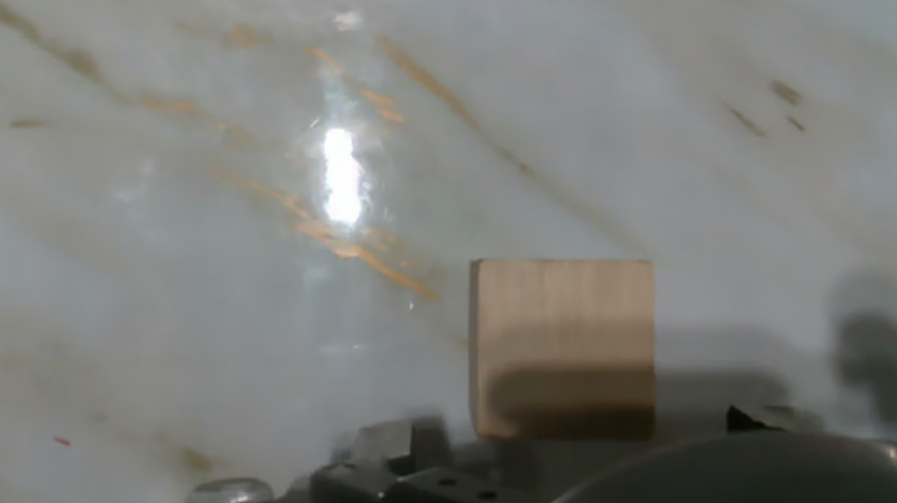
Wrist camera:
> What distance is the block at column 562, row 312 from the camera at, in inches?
9.0 in or so.
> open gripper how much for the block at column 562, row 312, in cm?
Maybe 5.0 cm.
